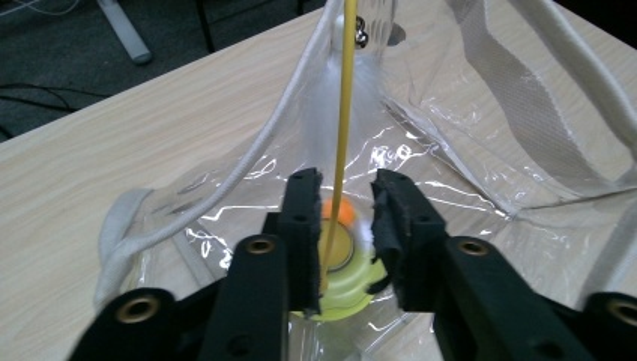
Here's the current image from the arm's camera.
### The point at (415, 95) or the point at (160, 282): which one is nearer the camera?
The point at (160, 282)

### Distance of the point at (445, 253) from the lens?
71 mm

### Okay, the point at (141, 74) versus the point at (576, 250): which one's closer to the camera?
The point at (576, 250)

### Tell me how far into the scene the point at (179, 131) sits, measured from the camera.
323 mm

### Depth estimate for the point at (413, 318), please.
247 mm

